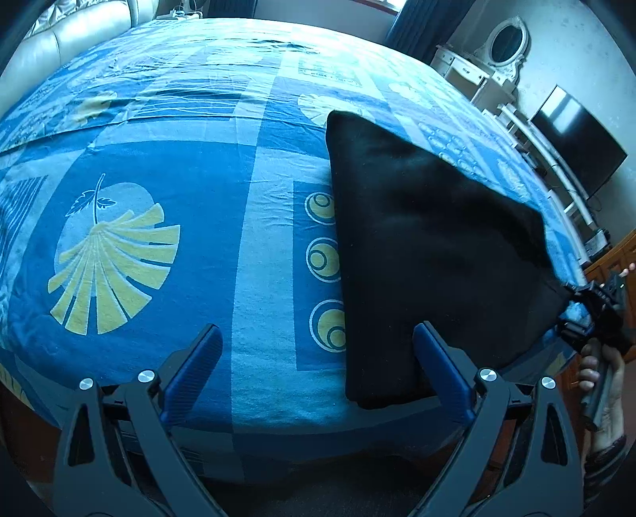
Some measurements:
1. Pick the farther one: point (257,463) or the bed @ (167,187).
The bed @ (167,187).
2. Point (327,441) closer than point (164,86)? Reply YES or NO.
YES.
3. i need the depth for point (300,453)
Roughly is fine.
0.11 m.
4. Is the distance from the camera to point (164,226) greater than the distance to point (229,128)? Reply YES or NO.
NO.
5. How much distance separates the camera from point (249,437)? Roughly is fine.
0.11 m.
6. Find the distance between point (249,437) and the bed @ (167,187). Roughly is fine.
0.20 m.
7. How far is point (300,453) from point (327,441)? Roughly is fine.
0.02 m.
